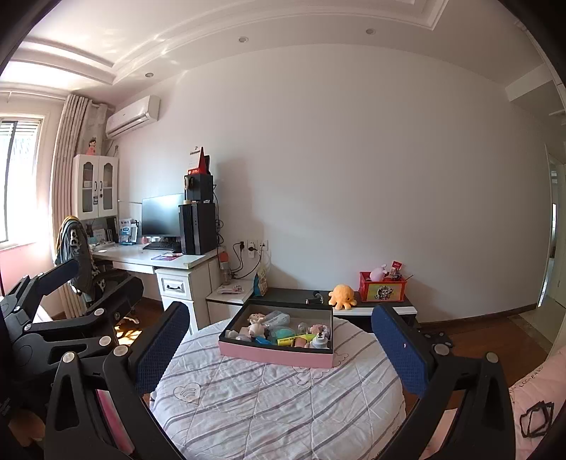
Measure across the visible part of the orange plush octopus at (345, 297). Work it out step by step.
True span ≈ 17.3 cm
Endpoints: (329, 297), (355, 297)
Span in pixels = 355 - 329 = 26 px
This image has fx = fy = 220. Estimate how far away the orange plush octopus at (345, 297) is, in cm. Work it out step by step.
Distance from the camera = focal length × true span / span in pixels = 220 × 17.3 / 26 = 146.4 cm
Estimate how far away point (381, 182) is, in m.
1.47
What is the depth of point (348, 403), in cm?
32.2
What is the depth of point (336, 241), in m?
1.60
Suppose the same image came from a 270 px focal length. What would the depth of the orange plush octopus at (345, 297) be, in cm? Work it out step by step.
Distance from the camera = focal length × true span / span in pixels = 270 × 17.3 / 26 = 179.7 cm
